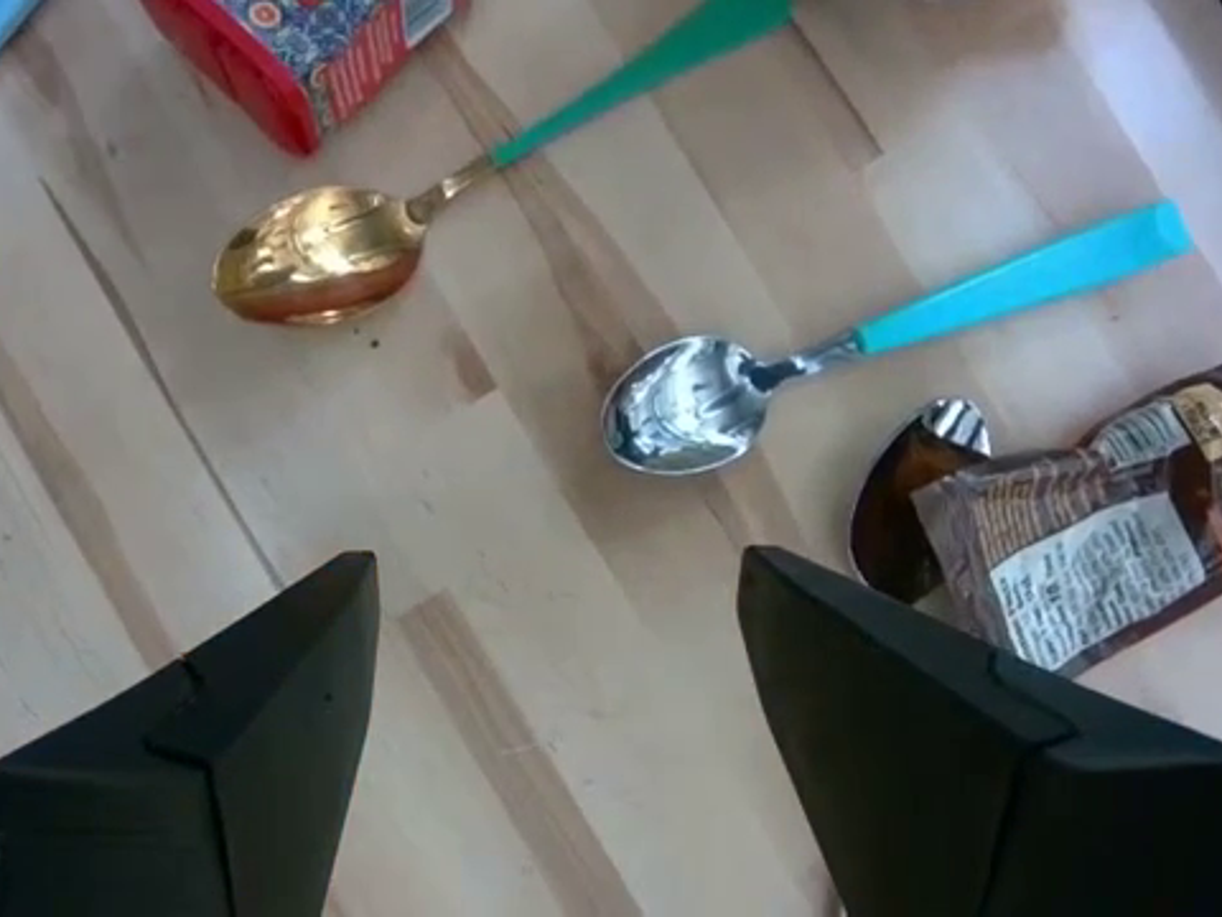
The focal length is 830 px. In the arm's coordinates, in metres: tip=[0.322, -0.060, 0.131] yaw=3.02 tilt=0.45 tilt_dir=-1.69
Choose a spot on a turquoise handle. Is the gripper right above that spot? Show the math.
Turquoise handle: at (1144, 238)
Spot straight below the gripper: (534, 557)
Gap right in the picture ≈ 0.188 m
Gap up in the picture ≈ 0.097 m
Picture right, in the arm's axes = (cos(yaw), sin(yaw)) = (cos(3.02), sin(3.02)) = (-0.993, 0.121)
Picture up, in the arm's axes = (-sin(yaw), cos(yaw)) = (-0.121, -0.993)
Move = gap right · picture right + gap up · picture up = 0.188 · (-0.993, 0.121) + 0.097 · (-0.121, -0.993) = (-0.198, -0.074) m
Target = tip + move = (0.322, -0.060) + (-0.198, -0.074) = (0.124, -0.134) m
Distance to move = √((-0.198)² + (-0.074)²) = 0.211 m
Lined up (within 0.02 m)? 0.211 ≥ 0.02, so no
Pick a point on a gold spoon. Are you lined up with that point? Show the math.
Gold spoon: at (324, 255)
Spot straight below the gripper: (534, 557)
Gap right in the picture ≈ -0.058 m
Gap up in the picture ≈ 0.082 m
Picture right, in the arm's axes = (cos(yaw), sin(yaw)) = (cos(3.02), sin(3.02)) = (-0.993, 0.121)
Picture up, in the arm's axes = (-sin(yaw), cos(yaw)) = (-0.121, -0.993)
Move = gap right · picture right + gap up · picture up = -0.058 · (-0.993, 0.121) + 0.082 · (-0.121, -0.993) = (0.048, -0.088) m
Target = tip + move = (0.322, -0.060) + (0.048, -0.088) = (0.370, -0.148) m
Distance to move = √(0.048² + (-0.088)²) = 0.100 m
Lined up (within 0.02 m)? 0.100 ≥ 0.02, so no
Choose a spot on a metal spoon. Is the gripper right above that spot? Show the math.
Metal spoon: at (686, 408)
Spot straight below the gripper: (534, 557)
Gap right in the picture ≈ 0.043 m
Gap up in the picture ≈ 0.043 m
Picture right, in the arm's axes = (cos(yaw), sin(yaw)) = (cos(3.02), sin(3.02)) = (-0.993, 0.121)
Picture up, in the arm's axes = (-sin(yaw), cos(yaw)) = (-0.121, -0.993)
Move = gap right · picture right + gap up · picture up = 0.043 · (-0.993, 0.121) + 0.043 · (-0.121, -0.993) = (-0.048, -0.037) m
Target = tip + move = (0.322, -0.060) + (-0.048, -0.037) = (0.274, -0.097) m
Distance to move = √((-0.048)² + (-0.037)²) = 0.061 m
Lined up (within 0.02 m)? 0.061 ≥ 0.02, so no
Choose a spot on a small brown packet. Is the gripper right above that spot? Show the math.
Small brown packet: at (1093, 536)
Spot straight below the gripper: (534, 557)
Gap right in the picture ≈ 0.167 m
Gap up in the picture ≈ 0.006 m
Picture right, in the arm's axes = (cos(yaw), sin(yaw)) = (cos(3.02), sin(3.02)) = (-0.993, 0.121)
Picture up, in the arm's axes = (-sin(yaw), cos(yaw)) = (-0.121, -0.993)
Move = gap right · picture right + gap up · picture up = 0.167 · (-0.993, 0.121) + 0.006 · (-0.121, -0.993) = (-0.167, 0.014) m
Target = tip + move = (0.322, -0.060) + (-0.167, 0.014) = (0.155, -0.046) m
Distance to move = √((-0.167)² + 0.014²) = 0.168 m
Lined up (within 0.02 m)? 0.168 ≥ 0.02, so no
